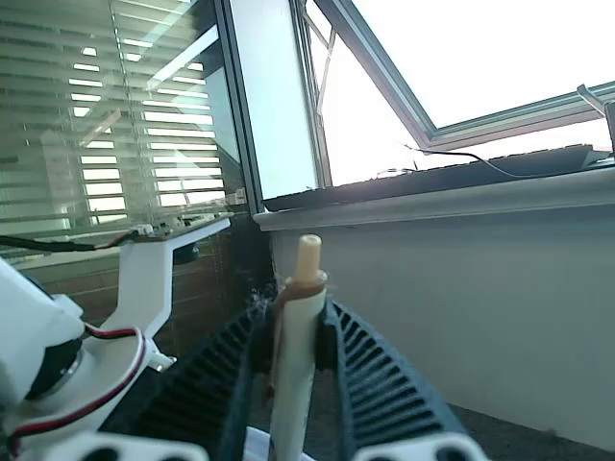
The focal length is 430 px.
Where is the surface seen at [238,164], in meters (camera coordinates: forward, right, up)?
(0.797, -0.148, 0.122)

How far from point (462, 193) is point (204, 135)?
49.4 centimetres

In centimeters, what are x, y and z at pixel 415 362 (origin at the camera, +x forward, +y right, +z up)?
(58.2, 12.9, -17.7)

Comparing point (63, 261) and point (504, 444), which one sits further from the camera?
point (63, 261)

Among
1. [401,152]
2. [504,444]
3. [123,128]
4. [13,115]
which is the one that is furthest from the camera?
[401,152]

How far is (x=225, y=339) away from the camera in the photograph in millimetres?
107

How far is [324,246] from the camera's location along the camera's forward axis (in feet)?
2.200

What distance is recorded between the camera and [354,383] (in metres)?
0.094

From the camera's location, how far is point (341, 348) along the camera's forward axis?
0.106m

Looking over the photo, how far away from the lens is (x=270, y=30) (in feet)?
2.726

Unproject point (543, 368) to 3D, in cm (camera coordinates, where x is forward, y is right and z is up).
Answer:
(45.5, 23.5, -14.4)

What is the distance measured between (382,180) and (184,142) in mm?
394

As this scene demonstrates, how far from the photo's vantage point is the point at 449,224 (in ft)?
1.653

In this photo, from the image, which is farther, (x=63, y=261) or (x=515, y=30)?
(x=515, y=30)

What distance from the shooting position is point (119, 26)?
0.704 metres

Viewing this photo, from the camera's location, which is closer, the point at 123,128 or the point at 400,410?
the point at 400,410

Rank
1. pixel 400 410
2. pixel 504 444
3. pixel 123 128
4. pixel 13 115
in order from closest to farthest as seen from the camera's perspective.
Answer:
1. pixel 400 410
2. pixel 504 444
3. pixel 13 115
4. pixel 123 128

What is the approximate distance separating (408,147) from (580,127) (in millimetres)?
360

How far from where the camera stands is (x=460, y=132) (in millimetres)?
966

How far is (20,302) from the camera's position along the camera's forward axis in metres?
0.144

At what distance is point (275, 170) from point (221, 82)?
18.6 centimetres

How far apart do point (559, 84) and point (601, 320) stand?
556mm

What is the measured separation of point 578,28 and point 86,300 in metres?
0.885
